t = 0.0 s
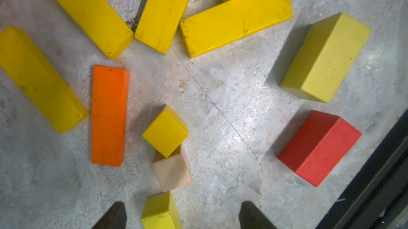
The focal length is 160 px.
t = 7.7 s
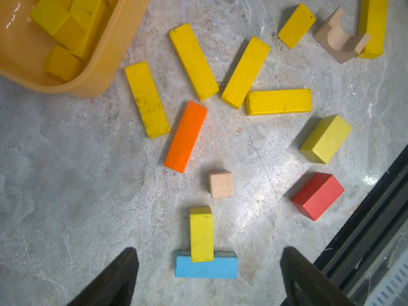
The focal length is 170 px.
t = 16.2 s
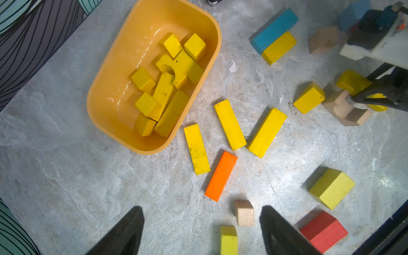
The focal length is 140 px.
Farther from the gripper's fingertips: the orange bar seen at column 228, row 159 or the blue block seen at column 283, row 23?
the blue block
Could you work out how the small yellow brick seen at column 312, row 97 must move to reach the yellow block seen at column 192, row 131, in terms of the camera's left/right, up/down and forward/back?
left by 22.0 centimetres, down by 5.9 centimetres, forward by 2.0 centimetres
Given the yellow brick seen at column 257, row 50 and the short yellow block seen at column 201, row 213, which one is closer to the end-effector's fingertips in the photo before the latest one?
the short yellow block
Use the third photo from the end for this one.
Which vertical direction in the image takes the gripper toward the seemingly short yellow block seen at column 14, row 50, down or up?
up
